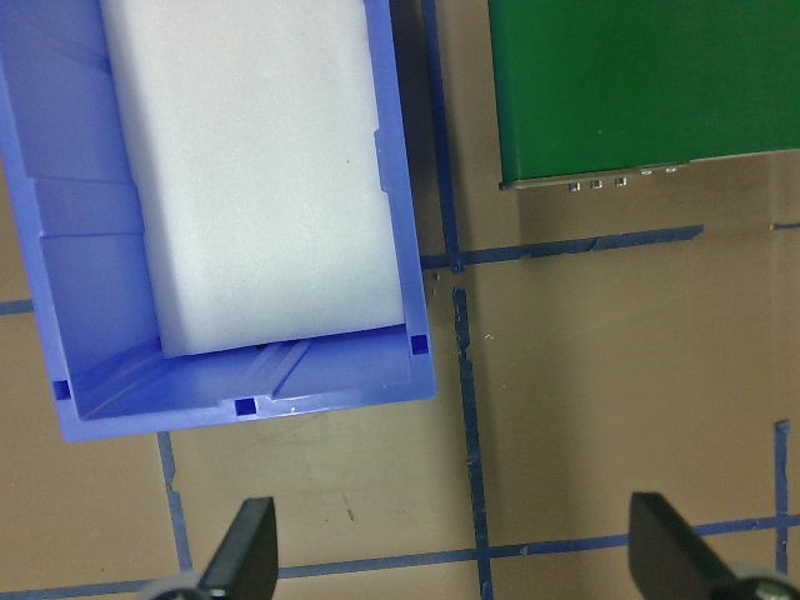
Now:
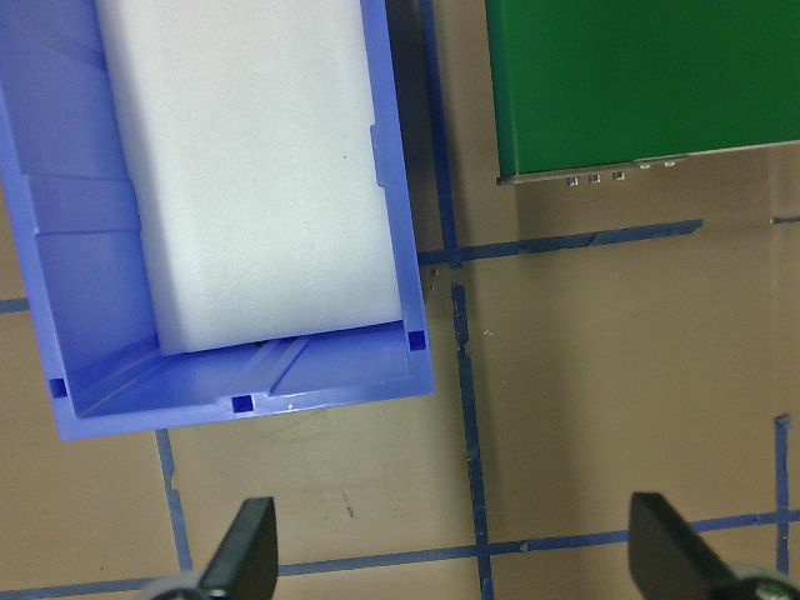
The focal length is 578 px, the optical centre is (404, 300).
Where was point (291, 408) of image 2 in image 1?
[294, 411]
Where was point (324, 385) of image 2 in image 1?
[326, 388]
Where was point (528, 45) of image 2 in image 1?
[530, 51]
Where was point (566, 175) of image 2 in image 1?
[568, 181]
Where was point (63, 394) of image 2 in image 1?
[66, 396]
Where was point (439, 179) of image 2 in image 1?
[441, 183]
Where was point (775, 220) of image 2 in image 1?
[775, 226]
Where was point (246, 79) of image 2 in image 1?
[250, 83]
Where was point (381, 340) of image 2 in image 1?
[383, 344]
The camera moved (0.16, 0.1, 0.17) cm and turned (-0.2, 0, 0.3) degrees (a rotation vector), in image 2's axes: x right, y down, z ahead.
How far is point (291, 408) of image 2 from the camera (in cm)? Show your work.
Match in image 1: (294, 411)
Lens distortion: small
With the camera's turn undone = (294, 411) rotated by (0.2, 0, -0.3) degrees = (295, 409)
Parallax in x = 295 - 291 = 4 px, too small to triangulate
Depth by eye ≈ 30.2 cm
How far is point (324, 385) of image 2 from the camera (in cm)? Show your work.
Match in image 1: (326, 388)
Lens distortion: small
With the camera's turn undone = (326, 388) rotated by (0.2, 0, -0.3) degrees = (326, 386)
Parallax in x = 326 - 324 = 2 px, too small to triangulate
Depth by eye ≈ 31.0 cm
